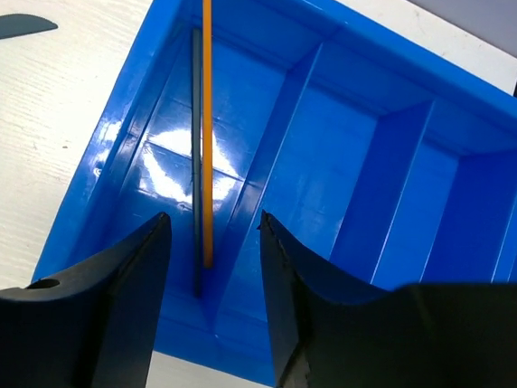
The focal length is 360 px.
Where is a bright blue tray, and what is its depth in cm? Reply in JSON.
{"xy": [379, 149], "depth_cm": 26.2}
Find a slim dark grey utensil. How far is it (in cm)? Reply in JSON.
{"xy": [15, 24], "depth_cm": 23.5}
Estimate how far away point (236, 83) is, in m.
0.26
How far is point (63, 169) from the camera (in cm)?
23.8
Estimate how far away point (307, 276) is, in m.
0.08
